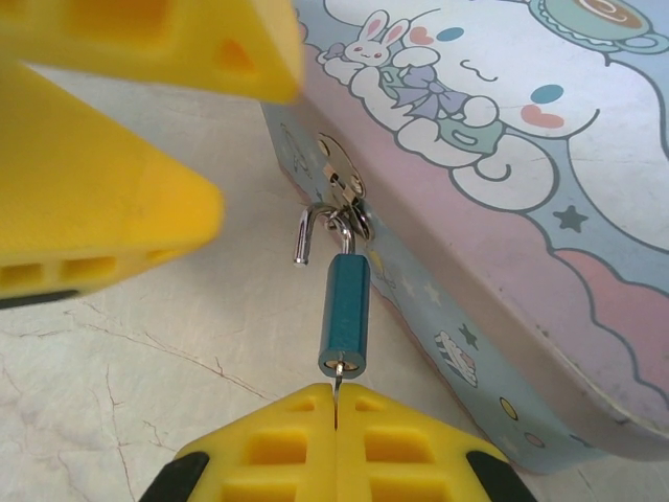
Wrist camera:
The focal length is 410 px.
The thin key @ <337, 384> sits 9.0 centimeters from the camera.
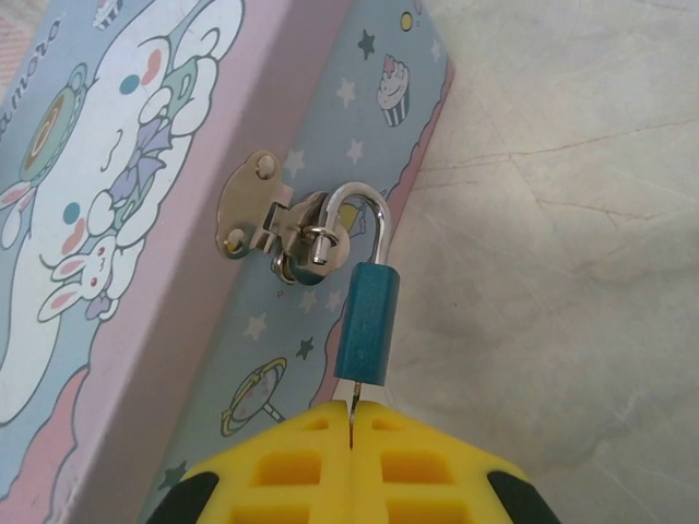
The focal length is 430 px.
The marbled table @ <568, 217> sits 11.5 centimeters from the camera.
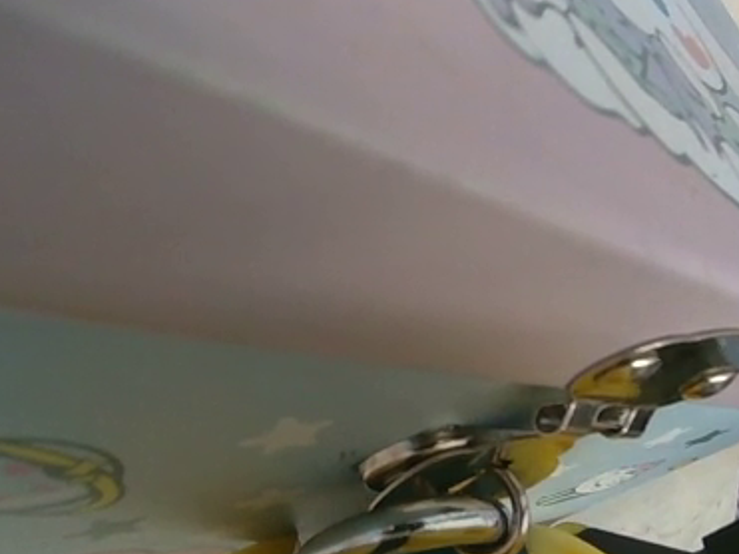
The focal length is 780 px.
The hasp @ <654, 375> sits 6.2 centimeters from the camera.
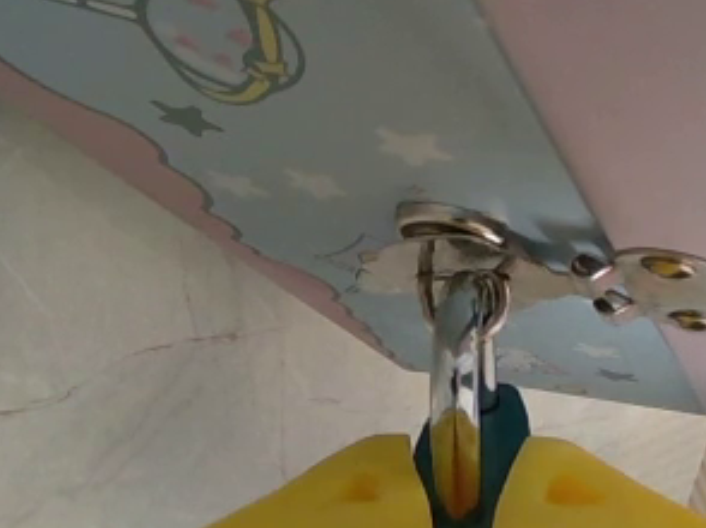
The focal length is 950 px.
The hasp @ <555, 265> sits 9.5 centimeters from the camera.
